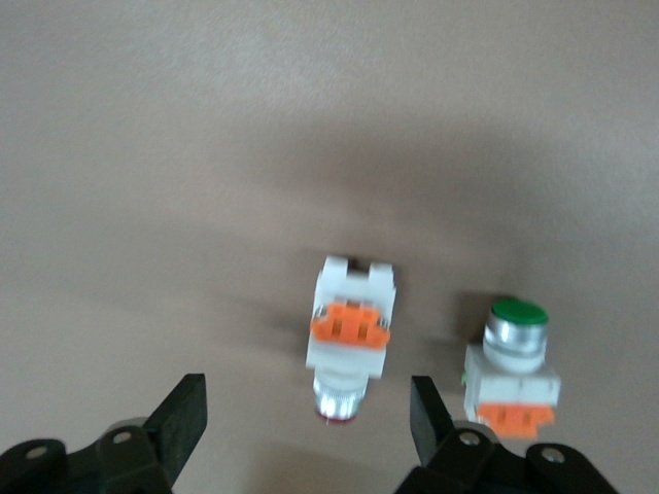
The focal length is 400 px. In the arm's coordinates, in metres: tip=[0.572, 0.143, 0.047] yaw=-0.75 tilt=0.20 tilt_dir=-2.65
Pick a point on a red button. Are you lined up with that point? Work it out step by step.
Red button: pixel (350, 334)
Spot straight below the gripper: (314, 365)
Offset right in the picture ≈ 0.018 m
Offset up in the picture ≈ 0.016 m
Picture right, in the arm's axes = (cos(yaw), sin(yaw)) = (cos(-0.75), sin(-0.75)) = (0.732, -0.682)
Picture up, in the arm's axes = (-sin(yaw), cos(yaw)) = (0.682, 0.732)
Move = offset right × picture right + offset up × picture up = 0.018 × (0.732, -0.682) + 0.016 × (0.682, 0.732) = (0.024, -0.001) m
Target = tip + move = (0.572, 0.143) + (0.024, -0.001) = (0.596, 0.142) m
Distance to move = √(0.024² + (-0.001)²) = 0.024 m
Lined up (within 0.02 m)? 0.024 ≥ 0.02, so no
